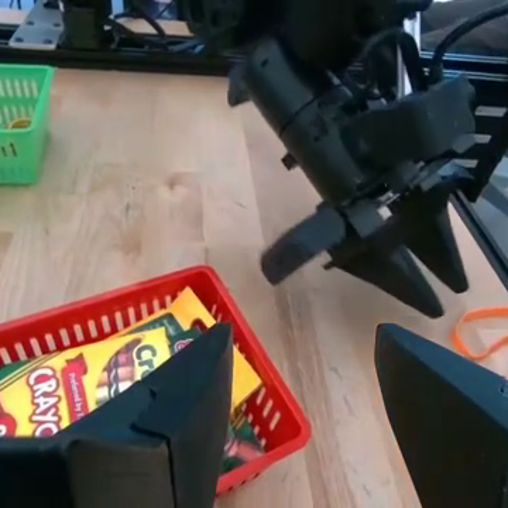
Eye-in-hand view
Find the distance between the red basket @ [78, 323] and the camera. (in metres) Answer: 0.232 m
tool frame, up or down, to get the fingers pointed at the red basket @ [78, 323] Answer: Down
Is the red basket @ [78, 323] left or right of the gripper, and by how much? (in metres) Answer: Left: 0.105 m
